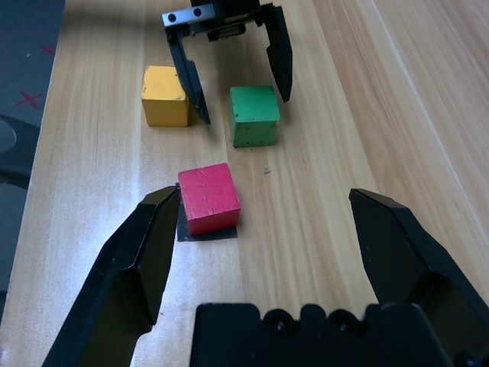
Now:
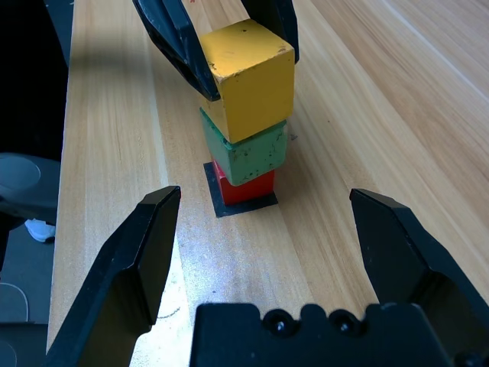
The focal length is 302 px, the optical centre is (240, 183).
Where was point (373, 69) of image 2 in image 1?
[359, 112]
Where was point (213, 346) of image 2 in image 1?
on the gripper
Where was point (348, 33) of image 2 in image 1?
[346, 65]
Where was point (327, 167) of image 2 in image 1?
[290, 209]
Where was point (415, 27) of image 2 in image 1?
[410, 74]
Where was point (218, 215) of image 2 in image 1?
[179, 239]
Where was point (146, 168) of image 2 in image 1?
[119, 176]
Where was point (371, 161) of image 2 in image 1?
[331, 212]
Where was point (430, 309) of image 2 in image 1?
on the gripper
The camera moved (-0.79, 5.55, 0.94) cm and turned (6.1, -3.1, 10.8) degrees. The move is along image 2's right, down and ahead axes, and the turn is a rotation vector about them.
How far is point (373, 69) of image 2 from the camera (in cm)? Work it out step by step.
Match in image 1: (359, 112)
Lens distortion: small
Corrected for the turn = (359, 112) rotated by (-6.1, 3.1, -10.8) degrees = (363, 122)
Parallax in y = 122 - 69 = 53 px
Pixels from centre = 122 - 183 = -61 px
Depth = (focal length * move down - pixels from centre * move ahead) / parallax = (302 * 5.55 - (-61) * 0.94) / 53 = (1676.1 - (-57.34)) / 53 = 1733.44 / 53 = 32.7 cm
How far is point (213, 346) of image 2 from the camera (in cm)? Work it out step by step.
Match in image 1: it moves with the camera, so can't triangulate
Estimated depth ~ 5.5 cm
